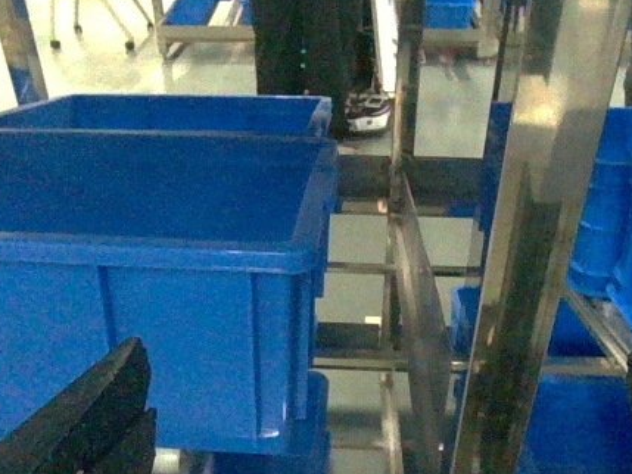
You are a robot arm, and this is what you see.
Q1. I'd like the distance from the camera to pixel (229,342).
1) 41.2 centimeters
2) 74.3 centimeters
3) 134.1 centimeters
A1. 1

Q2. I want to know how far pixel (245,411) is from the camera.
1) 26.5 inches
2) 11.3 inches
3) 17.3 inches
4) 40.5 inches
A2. 3

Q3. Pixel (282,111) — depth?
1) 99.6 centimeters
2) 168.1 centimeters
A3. 1

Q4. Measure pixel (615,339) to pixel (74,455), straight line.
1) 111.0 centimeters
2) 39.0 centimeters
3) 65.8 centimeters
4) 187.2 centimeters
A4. 3

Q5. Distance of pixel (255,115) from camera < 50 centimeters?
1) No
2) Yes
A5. 1

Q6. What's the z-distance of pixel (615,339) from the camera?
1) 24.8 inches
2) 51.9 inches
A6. 1

